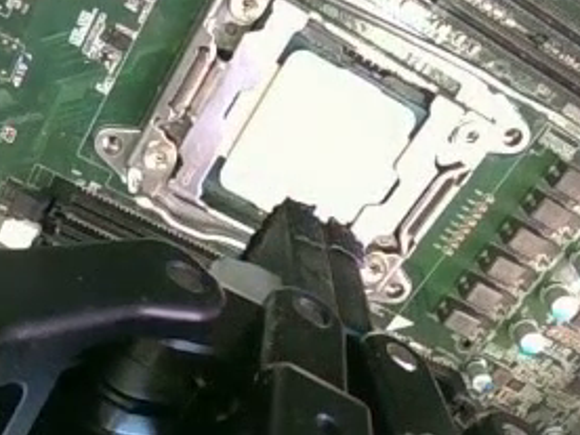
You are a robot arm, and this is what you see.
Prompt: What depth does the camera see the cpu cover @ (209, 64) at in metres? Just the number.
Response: 0.214

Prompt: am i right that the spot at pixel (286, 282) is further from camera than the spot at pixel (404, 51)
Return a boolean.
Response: false

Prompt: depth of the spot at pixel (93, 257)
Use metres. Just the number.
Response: 0.103

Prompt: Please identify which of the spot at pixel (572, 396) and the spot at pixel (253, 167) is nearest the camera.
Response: spot at pixel (253, 167)

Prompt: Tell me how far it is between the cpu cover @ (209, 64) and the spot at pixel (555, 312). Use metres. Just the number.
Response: 0.125

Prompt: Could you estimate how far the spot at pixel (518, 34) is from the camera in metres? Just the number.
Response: 0.221

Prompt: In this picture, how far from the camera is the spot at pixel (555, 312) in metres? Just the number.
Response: 0.251

